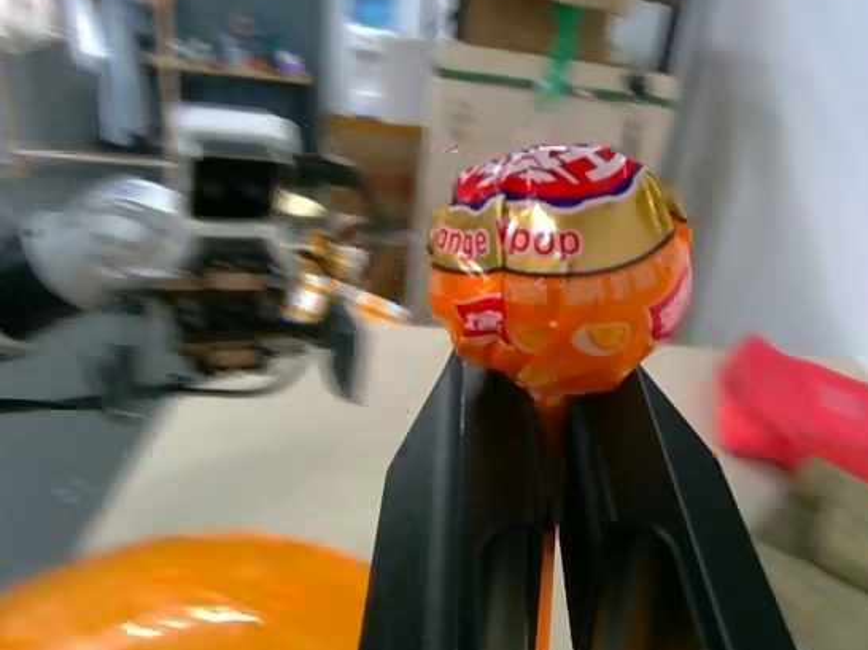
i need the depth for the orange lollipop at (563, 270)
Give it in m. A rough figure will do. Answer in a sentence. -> The orange lollipop at (563, 270) has a depth from the camera of 0.06 m.
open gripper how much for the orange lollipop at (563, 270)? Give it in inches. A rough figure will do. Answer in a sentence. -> Width-wise, the orange lollipop at (563, 270) comes in at 1 in.
